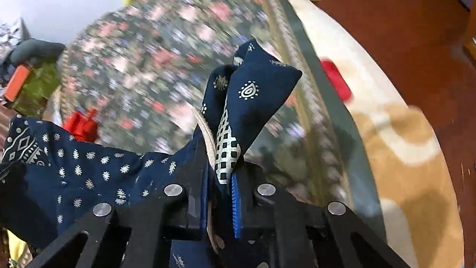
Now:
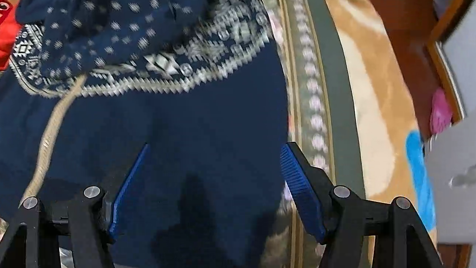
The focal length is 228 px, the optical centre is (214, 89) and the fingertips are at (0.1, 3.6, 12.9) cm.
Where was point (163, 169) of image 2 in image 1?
out of view
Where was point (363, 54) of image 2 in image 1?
[411, 223]
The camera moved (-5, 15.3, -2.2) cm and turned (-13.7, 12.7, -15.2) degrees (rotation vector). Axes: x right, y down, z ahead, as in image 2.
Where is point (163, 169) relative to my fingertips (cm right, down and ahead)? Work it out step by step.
In image 1: out of view, so can't triangulate
Depth ≈ 16.3 cm
Right of the camera ≈ -3.9 cm
Down from the camera ≈ 6.1 cm
Offset = (right, down, depth) − fingertips = (-3.9, 6.1, 16.3) − (0.1, 3.6, 12.9) = (-4.0, 2.5, 3.4) cm
Between the fingers? no
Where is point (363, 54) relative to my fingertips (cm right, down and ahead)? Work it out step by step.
In image 1: (411, 223)
Lens distortion: too large to triangulate
Depth ≈ 20.8 cm
Right of the camera ≈ 16.3 cm
Down from the camera ≈ -3.8 cm
Offset = (right, down, depth) − fingertips = (16.3, -3.8, 20.8) − (0.1, 3.6, 12.9) = (16.2, -7.4, 7.9) cm
Between the fingers? no
